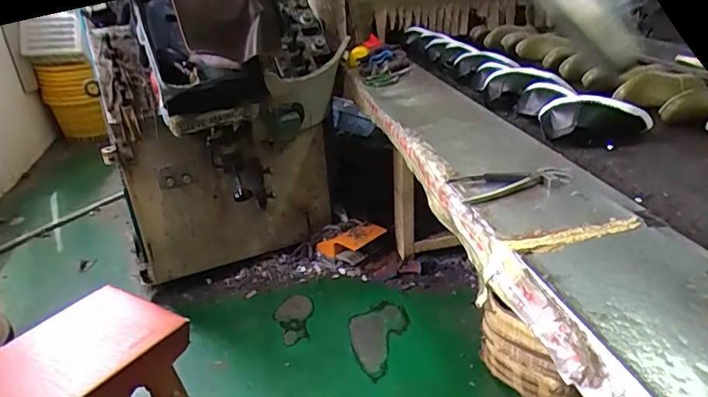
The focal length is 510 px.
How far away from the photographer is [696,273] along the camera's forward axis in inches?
23.27

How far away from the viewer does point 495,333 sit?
4.251ft

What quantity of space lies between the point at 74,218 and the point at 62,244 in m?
0.23

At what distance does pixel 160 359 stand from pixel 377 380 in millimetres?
734

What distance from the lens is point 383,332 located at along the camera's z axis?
1.56 meters

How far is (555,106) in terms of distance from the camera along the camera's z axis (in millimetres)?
1102

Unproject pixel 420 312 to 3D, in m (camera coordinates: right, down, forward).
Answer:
(0.214, 0.366, 1.636)

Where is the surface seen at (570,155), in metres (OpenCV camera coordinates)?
(0.442, -0.088, 1.035)

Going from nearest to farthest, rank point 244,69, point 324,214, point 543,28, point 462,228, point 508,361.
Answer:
1. point 462,228
2. point 508,361
3. point 244,69
4. point 324,214
5. point 543,28

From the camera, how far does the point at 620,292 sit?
574mm

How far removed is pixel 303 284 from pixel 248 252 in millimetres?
248

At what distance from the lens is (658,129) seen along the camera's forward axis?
46.40 inches

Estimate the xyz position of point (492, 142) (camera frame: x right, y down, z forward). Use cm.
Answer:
(30.1, -12.2, 110.5)

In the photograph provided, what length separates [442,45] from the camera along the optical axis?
1.85 metres

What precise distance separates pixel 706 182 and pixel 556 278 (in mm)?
481

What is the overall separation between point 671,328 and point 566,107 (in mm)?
675

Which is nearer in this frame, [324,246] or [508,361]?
[508,361]

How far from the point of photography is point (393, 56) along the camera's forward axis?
1.77m

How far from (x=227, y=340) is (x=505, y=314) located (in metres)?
0.86

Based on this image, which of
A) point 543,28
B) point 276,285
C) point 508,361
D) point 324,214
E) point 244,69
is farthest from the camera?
point 543,28

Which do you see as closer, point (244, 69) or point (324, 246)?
point (244, 69)

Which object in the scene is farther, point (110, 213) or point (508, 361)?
point (110, 213)

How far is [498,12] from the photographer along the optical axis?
236.2 centimetres
